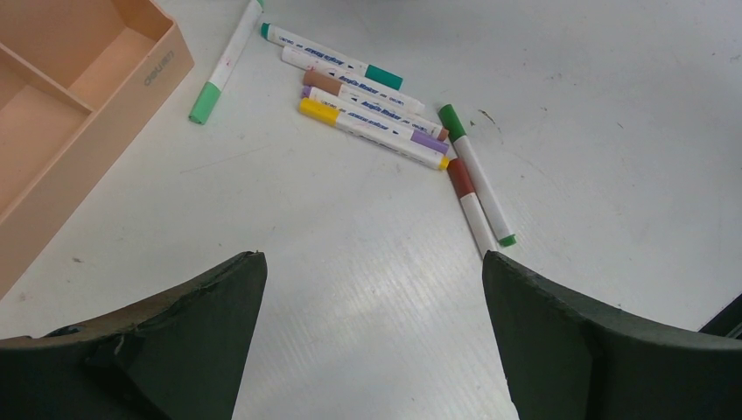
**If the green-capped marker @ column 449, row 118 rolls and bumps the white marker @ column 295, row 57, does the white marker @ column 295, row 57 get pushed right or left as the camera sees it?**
Left.

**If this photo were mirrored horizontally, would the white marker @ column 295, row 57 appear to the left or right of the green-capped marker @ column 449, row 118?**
Right.

